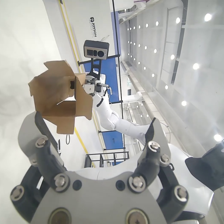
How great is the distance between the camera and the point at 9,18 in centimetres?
24.1

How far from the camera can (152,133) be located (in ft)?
0.334

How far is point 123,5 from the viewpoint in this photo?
12.541 ft

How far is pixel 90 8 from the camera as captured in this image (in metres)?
2.151

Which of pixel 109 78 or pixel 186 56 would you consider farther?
pixel 186 56

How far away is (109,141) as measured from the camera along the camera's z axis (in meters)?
4.302

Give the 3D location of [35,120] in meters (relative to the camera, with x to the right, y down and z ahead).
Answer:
(-0.071, 0.008, 0.085)

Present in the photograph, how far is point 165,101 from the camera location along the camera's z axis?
5220 millimetres

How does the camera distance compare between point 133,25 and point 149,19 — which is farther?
point 133,25

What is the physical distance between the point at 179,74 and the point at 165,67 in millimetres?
861

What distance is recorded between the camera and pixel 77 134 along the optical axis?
221.9 centimetres

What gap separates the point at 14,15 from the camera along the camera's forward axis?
0.261 meters

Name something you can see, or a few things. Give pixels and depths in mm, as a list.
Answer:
- carton [59,100]: 250 mm

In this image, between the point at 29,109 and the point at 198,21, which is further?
the point at 198,21

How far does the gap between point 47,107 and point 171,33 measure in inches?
227.99

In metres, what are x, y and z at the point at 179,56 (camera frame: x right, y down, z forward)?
(2.725, -2.249, 4.304)

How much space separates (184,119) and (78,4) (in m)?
5.207

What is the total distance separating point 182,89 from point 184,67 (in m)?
0.831
